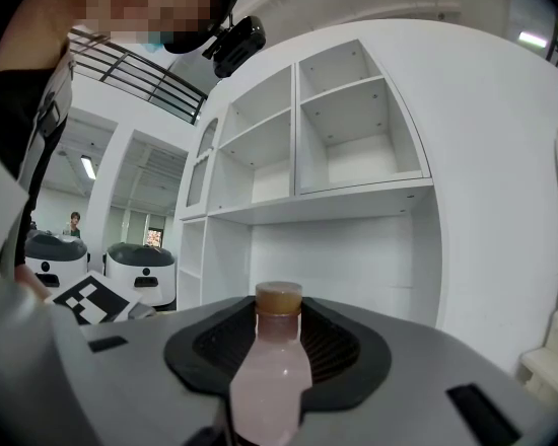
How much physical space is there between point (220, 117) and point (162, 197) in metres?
4.039

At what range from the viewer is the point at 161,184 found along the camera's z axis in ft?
9.629

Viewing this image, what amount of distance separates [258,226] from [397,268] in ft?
2.058

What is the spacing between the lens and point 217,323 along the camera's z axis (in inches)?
2.42

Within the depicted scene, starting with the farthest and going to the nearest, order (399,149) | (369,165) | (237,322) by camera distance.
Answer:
(369,165) → (399,149) → (237,322)

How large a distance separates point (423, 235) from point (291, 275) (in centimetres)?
48.9

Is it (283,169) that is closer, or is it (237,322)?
(237,322)

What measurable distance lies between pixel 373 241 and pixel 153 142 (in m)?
2.348

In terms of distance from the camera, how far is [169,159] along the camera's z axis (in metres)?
2.127

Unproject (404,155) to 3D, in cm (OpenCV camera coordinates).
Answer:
(32.8, -17.9, 31.5)

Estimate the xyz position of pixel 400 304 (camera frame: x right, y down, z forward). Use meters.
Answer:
(0.389, 0.261, 0.376)

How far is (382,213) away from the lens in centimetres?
41.8

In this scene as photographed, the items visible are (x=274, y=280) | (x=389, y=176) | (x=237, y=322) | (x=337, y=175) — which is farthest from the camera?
(x=274, y=280)

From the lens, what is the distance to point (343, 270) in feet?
1.673

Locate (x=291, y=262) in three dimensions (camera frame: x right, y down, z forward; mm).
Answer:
(54, 166, 636)

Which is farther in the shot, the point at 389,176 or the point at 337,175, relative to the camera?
the point at 337,175

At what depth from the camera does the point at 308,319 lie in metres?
0.086

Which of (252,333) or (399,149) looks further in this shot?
(399,149)

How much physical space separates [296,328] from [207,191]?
63.7 centimetres

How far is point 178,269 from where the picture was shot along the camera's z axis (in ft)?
2.298

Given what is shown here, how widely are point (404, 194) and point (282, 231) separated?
50.2 centimetres

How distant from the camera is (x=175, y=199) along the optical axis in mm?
3766

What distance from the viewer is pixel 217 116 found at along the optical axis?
28.96 inches
